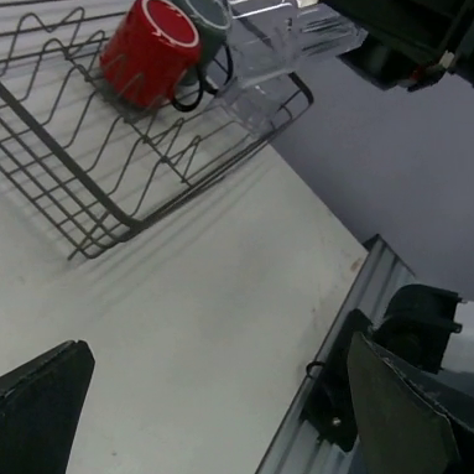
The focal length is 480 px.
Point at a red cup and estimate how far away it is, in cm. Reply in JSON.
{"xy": [151, 50], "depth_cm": 50.6}
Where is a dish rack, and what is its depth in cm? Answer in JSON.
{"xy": [19, 58], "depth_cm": 49.9}
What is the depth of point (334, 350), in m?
0.585
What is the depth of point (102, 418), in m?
0.388
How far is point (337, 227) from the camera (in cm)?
75.5
